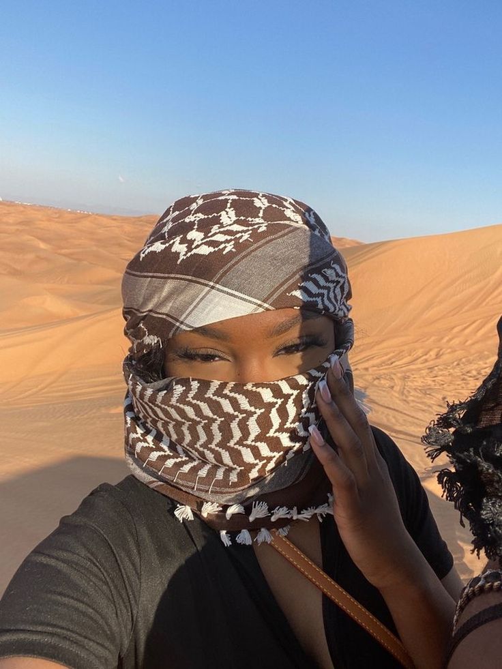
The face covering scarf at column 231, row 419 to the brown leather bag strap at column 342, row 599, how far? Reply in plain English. Estimated: 8.0 inches.
